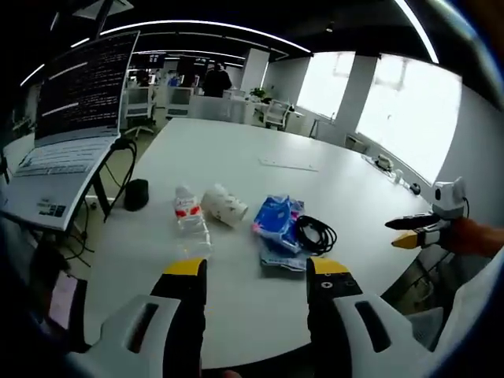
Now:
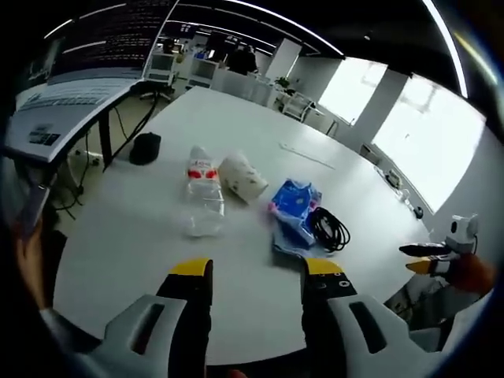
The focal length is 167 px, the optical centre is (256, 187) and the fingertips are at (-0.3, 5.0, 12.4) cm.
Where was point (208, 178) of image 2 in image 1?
[192, 214]
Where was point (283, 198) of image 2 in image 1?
[264, 215]
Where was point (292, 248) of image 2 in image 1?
[278, 259]
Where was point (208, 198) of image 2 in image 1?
[196, 232]
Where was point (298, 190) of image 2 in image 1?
[279, 205]
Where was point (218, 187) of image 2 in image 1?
[202, 220]
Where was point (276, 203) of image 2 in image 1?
[259, 222]
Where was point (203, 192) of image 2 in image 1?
[191, 227]
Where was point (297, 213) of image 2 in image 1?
[277, 228]
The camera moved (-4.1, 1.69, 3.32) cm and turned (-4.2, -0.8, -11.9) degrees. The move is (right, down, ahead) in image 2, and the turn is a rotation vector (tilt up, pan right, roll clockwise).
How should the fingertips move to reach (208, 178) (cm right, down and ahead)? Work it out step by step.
Match in image 1: (192, 214)
Lens distortion: too large to triangulate
Depth ≈ 23.9 cm
Right of the camera ≈ -7.2 cm
Down from the camera ≈ -1.4 cm
From the fingertips = (right, down, depth) − fingertips = (-7.2, -1.4, 23.9) − (-0.3, 5.0, 12.4) = (-6.9, -6.4, 11.5) cm
Between the fingers? no
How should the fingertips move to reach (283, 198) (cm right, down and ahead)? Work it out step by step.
Match in image 1: (264, 215)
Lens distortion: small
With the camera's turn undone = (264, 215) rotated by (4.2, 0.8, 11.9) degrees = (262, 204)
Parallax in x = 262 − 283 = -21 px
Pixels from centre = 262 − 256 = 6 px
Depth = (focal length × move right − pixels from centre × move ahead) ÷ parallax = (167 × (-4.1) − 6 × 3.32) ÷ (-21) = (-684.7 − 19.92) ÷ (-21) = -704.62 ÷ (-21) = 33.6 cm
Right of the camera ≈ 5.3 cm
Down from the camera ≈ 2.1 cm
From the fingertips = (right, down, depth) − fingertips = (5.3, 2.1, 33.6) − (-0.3, 5.0, 12.4) = (5.6, -2.9, 21.2) cm
Between the fingers? no
